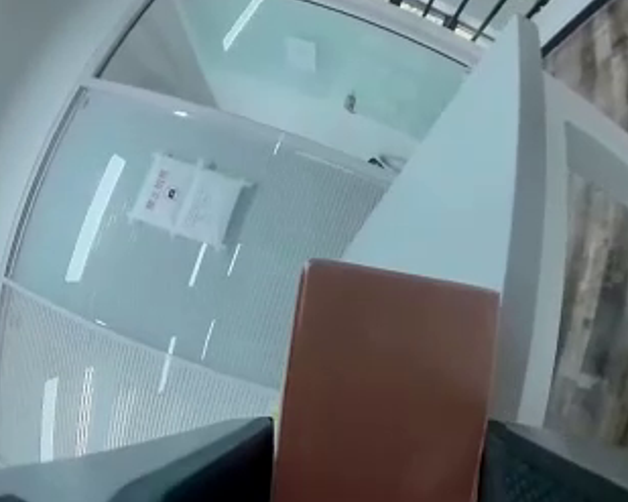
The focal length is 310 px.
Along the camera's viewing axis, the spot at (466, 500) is 0.07 m out.
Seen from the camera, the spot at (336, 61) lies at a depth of 2.00 m.
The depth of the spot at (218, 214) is 1.40 m.
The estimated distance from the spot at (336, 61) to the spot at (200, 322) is 1.88 m.
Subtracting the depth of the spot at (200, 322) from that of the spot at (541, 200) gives -1.21 m.
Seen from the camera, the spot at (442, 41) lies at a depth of 1.53 m.
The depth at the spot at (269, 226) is 1.42 m.
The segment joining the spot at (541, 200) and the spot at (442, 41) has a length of 1.94 m.
